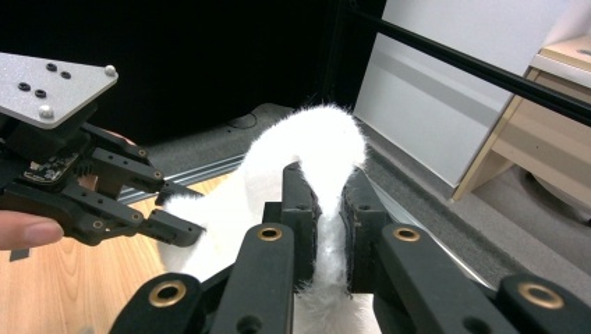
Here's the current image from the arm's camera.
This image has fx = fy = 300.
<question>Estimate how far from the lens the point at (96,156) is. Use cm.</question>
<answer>It's roughly 20.5 cm from the lens.</answer>
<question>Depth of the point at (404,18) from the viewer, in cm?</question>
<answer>Around 138.5 cm.</answer>
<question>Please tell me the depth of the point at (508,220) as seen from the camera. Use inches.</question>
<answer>It's roughly 55.3 in from the lens.</answer>
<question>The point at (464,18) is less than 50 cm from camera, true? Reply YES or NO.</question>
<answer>NO</answer>
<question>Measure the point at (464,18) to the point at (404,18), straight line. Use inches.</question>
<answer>That's roughly 11.2 in.</answer>
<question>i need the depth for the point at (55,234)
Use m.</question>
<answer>I'd say 0.170 m.</answer>
